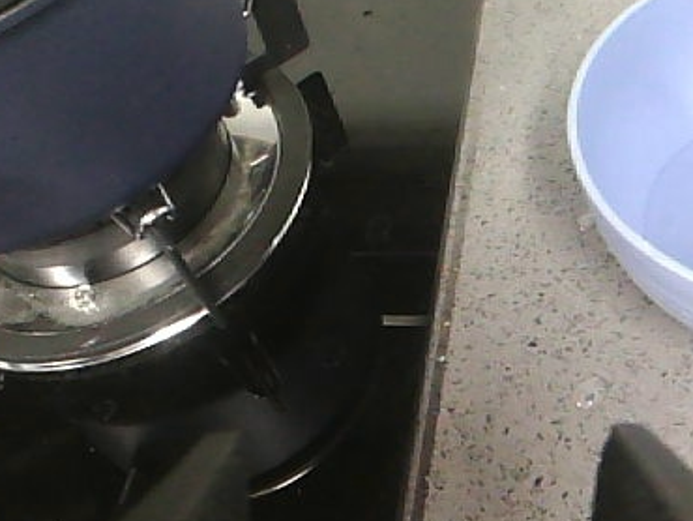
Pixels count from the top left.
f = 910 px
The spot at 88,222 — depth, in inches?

12.1 in

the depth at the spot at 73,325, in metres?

0.359 m

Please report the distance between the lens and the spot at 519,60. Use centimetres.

40.6 cm

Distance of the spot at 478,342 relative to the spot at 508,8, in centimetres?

18.5 cm

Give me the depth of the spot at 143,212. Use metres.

0.316 m

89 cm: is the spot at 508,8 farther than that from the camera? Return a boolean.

false

